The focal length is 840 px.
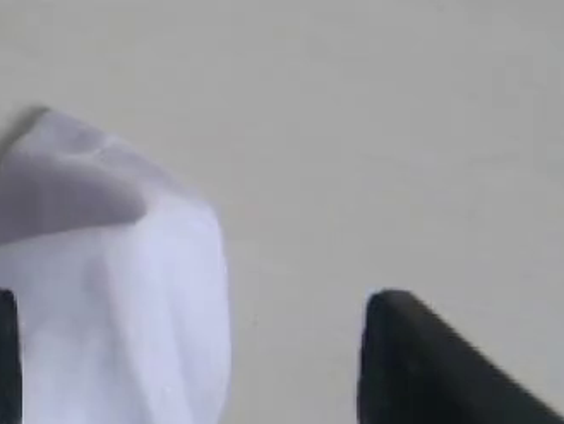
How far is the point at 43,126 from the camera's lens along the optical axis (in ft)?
0.666

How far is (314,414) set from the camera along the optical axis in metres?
0.205

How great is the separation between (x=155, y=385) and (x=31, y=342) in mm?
29

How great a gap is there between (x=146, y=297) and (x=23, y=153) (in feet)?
0.154

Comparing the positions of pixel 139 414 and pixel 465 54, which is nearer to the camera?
pixel 139 414

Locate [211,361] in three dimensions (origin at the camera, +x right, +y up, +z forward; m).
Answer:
(-0.016, -0.034, 0.200)

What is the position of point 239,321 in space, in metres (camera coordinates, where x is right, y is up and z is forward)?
(-0.010, -0.026, 0.205)

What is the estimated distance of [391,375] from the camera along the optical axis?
0.109m

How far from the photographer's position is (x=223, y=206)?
212mm

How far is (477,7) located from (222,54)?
0.273 feet

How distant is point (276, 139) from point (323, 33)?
37 millimetres

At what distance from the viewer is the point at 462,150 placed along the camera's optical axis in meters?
0.240

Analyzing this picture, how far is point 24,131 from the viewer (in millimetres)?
201

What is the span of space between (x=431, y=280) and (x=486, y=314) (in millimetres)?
16

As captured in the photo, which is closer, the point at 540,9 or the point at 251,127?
the point at 251,127

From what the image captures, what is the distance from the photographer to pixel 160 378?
7.48 inches

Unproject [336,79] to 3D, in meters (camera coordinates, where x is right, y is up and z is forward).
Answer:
(0.015, 0.036, 0.234)

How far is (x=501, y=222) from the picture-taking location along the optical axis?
237 millimetres

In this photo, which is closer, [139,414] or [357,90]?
[139,414]

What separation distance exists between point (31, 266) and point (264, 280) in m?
0.057

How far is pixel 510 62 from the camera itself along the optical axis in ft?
0.835
